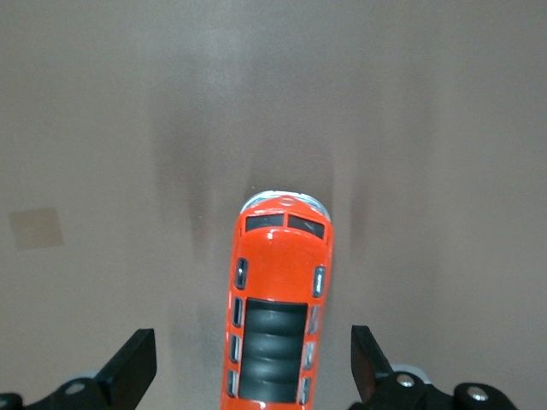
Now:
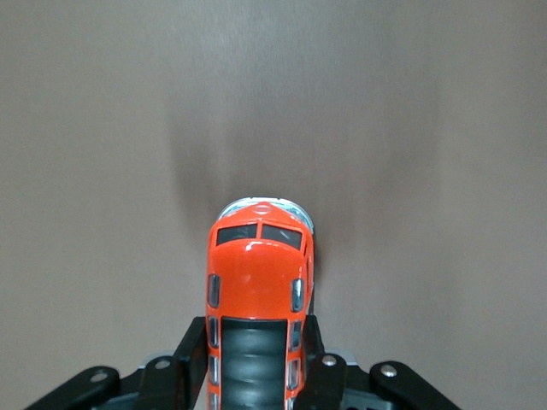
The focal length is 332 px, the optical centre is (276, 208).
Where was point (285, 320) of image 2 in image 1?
moved
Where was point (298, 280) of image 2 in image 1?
moved
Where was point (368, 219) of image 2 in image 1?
out of view
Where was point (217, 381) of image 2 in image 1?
moved
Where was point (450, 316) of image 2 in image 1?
out of view
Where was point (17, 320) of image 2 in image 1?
out of view
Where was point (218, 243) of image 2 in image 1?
moved
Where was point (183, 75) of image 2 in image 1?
[193, 399]
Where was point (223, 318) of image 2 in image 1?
moved
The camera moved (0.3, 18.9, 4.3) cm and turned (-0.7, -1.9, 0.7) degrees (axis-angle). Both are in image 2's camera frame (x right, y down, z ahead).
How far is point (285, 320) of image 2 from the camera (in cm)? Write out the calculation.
In image 1: it moved, so can't triangulate
Depth by eye ≈ 13.5 cm
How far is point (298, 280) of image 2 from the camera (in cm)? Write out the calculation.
In image 1: it moved, so can't triangulate
Depth by eye ≈ 13.6 cm
